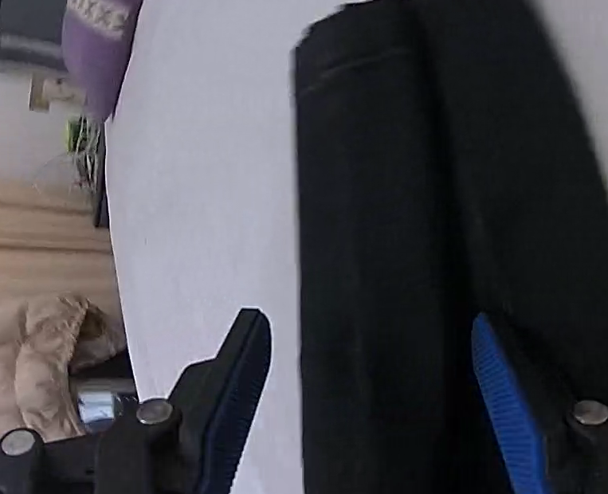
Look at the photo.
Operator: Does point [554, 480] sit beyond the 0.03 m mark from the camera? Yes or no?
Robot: yes
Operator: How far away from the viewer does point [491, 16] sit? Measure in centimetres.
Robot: 10.6 cm
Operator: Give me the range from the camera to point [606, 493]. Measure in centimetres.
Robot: 5.5 cm
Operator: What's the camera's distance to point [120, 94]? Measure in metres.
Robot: 0.986 m
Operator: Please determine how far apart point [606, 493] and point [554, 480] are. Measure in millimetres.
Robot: 10 mm
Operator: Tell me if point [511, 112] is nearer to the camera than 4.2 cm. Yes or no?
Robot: no
